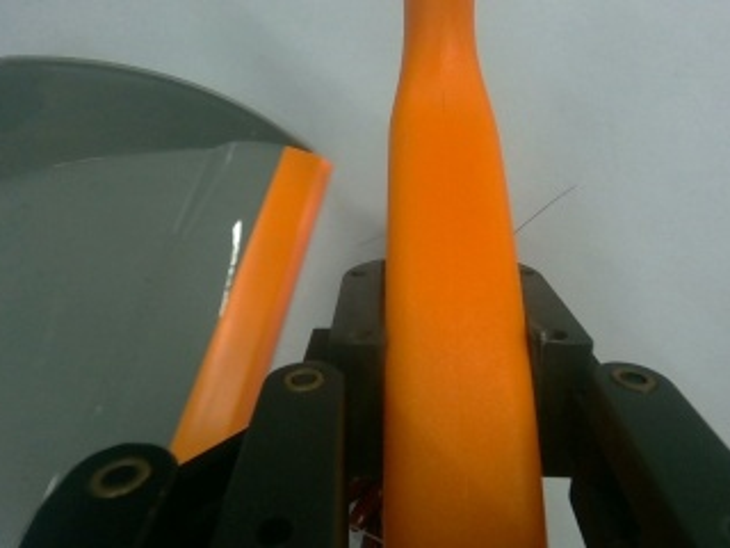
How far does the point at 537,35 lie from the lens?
0.199 metres

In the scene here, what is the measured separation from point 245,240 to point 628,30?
17.6 cm

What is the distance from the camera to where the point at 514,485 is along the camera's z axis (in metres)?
0.067

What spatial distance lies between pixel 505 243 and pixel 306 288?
0.270 ft

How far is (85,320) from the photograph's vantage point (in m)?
0.156

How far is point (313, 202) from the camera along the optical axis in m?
0.168

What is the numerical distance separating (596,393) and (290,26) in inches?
7.69

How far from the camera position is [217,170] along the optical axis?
0.585 feet

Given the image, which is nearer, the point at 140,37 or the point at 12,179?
the point at 12,179

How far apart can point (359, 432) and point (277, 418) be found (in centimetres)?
1.9

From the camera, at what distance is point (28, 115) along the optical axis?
0.174 meters

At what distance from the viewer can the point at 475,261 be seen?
85 mm

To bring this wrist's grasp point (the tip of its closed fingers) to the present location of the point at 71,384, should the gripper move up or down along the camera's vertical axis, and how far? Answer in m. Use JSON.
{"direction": "down", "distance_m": 0.026}

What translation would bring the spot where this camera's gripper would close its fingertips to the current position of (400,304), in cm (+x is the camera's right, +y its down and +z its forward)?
(-0.9, -0.1, -2.8)

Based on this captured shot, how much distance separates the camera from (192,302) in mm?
157

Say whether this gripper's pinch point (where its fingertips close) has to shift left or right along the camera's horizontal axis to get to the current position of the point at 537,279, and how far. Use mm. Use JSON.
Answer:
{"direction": "right", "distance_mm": 19}

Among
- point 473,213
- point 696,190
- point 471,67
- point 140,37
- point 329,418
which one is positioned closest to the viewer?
point 329,418

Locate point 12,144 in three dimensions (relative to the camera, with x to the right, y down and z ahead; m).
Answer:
(-0.123, -0.045, 0.180)

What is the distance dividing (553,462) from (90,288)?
0.146 m

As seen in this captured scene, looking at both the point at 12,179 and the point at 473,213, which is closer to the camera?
the point at 473,213

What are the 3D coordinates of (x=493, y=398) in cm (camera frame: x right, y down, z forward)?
(1.9, 1.9, 7.3)

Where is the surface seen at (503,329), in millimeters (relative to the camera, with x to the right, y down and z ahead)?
(22, 9, 79)

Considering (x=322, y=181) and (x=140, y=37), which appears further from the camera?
(x=140, y=37)

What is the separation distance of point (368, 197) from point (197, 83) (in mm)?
86

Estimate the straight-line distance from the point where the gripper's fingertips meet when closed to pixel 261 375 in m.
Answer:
0.061

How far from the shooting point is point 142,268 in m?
0.163

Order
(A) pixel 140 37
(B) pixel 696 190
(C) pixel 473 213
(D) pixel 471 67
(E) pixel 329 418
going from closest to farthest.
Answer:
(E) pixel 329 418, (C) pixel 473 213, (D) pixel 471 67, (B) pixel 696 190, (A) pixel 140 37
